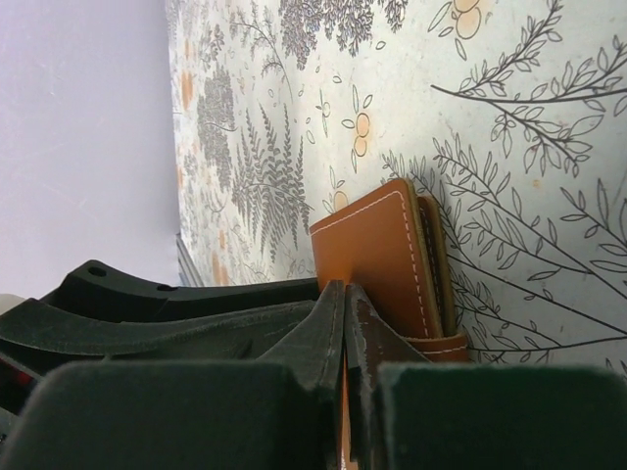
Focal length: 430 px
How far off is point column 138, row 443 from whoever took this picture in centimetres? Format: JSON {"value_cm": 3.1}
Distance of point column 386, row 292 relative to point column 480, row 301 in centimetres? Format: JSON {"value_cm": 3.1}
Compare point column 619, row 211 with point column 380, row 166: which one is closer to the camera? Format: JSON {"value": "point column 619, row 211"}
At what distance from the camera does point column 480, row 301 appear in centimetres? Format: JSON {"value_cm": 11.3}
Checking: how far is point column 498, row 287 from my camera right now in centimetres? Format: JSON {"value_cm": 10.6}
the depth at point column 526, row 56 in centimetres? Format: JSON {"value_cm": 9.2}
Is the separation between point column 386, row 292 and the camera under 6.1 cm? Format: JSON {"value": false}
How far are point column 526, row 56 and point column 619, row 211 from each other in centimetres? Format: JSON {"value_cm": 4.0}
